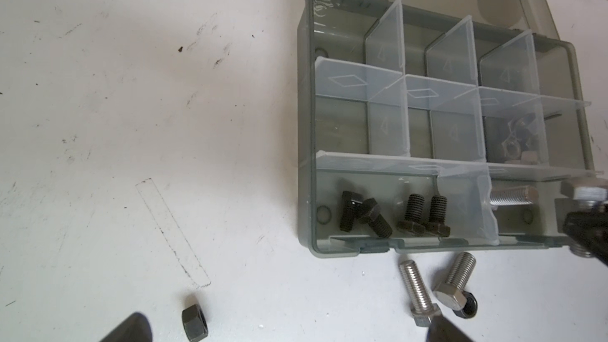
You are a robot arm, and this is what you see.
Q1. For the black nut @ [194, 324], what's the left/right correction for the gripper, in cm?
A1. That's 6.5 cm to the left.

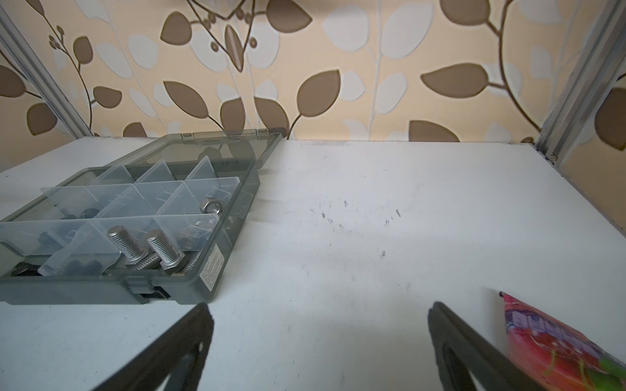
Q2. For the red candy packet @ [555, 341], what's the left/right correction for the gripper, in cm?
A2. That's 14.1 cm to the right.

